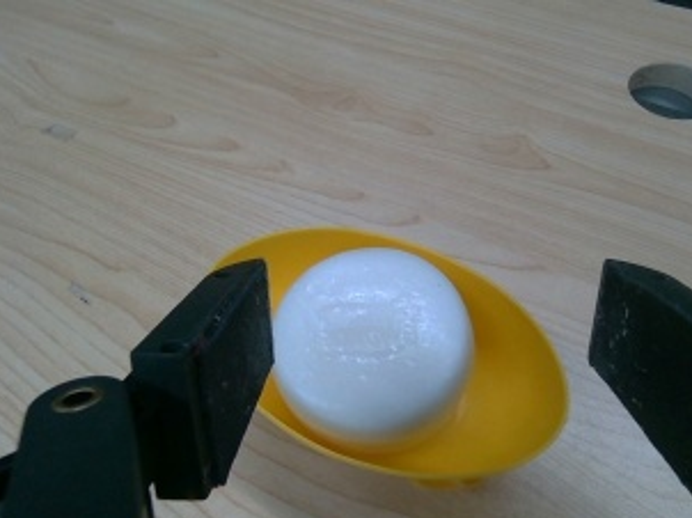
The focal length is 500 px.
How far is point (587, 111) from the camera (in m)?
0.289
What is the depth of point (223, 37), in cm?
34.5
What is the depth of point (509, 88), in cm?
30.3
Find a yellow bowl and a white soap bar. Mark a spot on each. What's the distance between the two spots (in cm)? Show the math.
Yellow bowl: pixel (507, 420), depth ≈ 16.0 cm
White soap bar: pixel (372, 328), depth ≈ 15.4 cm
Gap across the image ≈ 5.3 cm
Depth gap = 16.0 − 15.4 = 0.6 cm
Straight-line distance = √(gap across the image² + depth gap²) = √(5.3² + 0.6²) = 5.3 cm
